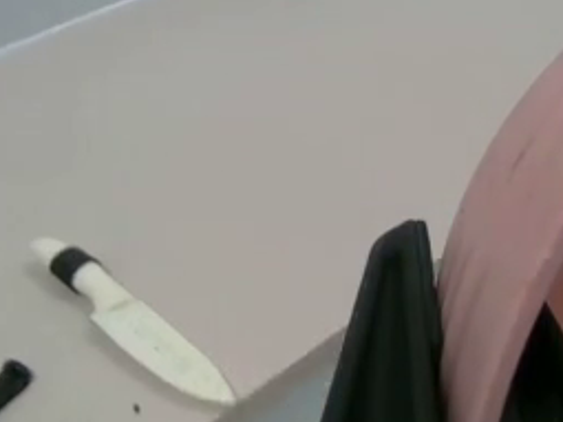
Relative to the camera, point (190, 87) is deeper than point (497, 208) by 61 cm.
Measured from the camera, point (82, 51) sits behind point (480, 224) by 70 cm.
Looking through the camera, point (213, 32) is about 79 cm away.
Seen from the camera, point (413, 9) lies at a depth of 75 cm.
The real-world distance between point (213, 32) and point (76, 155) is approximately 23 cm.
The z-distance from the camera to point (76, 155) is 63 cm.
